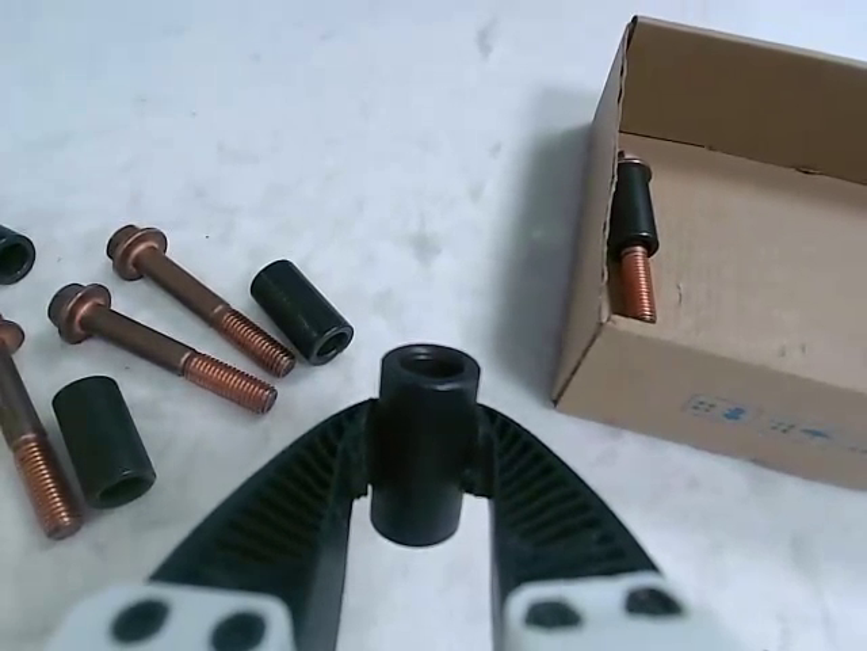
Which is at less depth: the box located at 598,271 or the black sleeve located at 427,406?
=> black sleeve
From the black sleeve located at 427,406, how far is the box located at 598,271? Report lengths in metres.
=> 0.070
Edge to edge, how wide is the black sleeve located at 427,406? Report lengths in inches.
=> 1.0
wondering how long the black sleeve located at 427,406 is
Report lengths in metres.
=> 0.040
